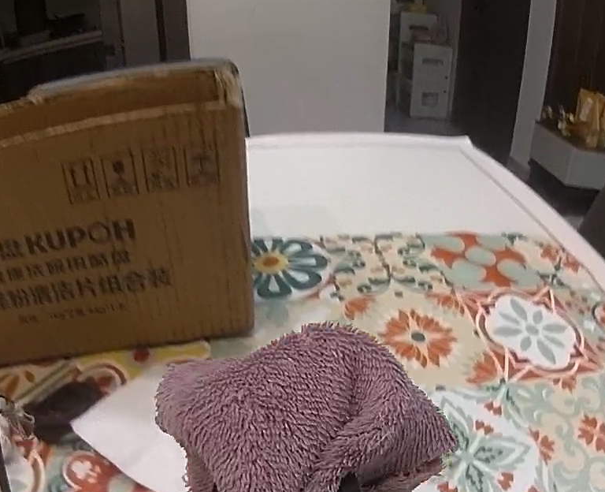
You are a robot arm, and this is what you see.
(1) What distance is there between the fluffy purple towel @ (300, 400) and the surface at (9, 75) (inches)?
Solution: 148.1 in
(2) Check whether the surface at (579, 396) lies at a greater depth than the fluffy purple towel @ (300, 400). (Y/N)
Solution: Y
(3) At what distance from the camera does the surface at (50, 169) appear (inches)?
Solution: 8.9 in
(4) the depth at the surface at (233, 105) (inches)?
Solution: 9.3 in
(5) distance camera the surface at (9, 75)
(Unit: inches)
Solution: 115.2 in
